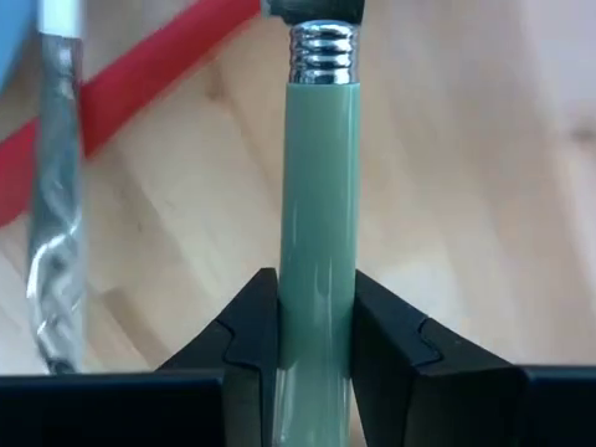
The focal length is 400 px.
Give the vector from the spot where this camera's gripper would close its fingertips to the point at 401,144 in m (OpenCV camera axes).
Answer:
(0.029, -0.044, 0.026)

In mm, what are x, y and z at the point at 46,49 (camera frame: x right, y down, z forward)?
(-69, -48, 106)

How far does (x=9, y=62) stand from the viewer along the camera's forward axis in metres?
0.115

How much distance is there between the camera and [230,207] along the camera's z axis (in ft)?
0.481

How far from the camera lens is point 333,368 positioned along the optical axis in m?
0.087

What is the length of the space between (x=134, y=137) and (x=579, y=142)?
0.147 m

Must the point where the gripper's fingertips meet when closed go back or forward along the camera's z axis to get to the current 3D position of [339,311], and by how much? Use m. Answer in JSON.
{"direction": "back", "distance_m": 0.024}

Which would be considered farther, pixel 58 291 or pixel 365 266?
pixel 365 266

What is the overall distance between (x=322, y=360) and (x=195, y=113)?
9.1 cm

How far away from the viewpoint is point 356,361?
88mm

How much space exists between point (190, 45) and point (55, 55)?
37 millimetres

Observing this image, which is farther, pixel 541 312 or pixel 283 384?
pixel 541 312

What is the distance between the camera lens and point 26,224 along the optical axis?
6.03 inches

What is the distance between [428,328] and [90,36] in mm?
129

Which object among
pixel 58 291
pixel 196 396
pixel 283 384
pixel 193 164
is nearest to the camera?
pixel 196 396

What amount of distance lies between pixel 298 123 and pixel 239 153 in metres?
0.061

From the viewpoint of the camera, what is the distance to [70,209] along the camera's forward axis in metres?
0.114

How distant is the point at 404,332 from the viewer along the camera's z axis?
73 mm

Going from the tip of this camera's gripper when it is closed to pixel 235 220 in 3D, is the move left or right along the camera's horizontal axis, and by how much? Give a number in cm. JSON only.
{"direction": "left", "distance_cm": 2.8}

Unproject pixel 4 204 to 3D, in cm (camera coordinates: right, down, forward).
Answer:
(-10.3, -0.7, 13.6)

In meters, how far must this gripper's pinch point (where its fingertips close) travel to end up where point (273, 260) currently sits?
0.047

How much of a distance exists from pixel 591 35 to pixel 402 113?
0.057 metres

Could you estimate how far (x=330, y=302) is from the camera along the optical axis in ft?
0.279

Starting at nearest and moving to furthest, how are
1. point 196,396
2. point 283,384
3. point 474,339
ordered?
point 196,396
point 283,384
point 474,339

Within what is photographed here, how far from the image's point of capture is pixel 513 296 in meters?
0.154

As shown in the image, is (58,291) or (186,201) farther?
(186,201)

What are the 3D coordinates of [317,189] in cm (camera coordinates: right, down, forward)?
(0.4, -0.7, 8.2)
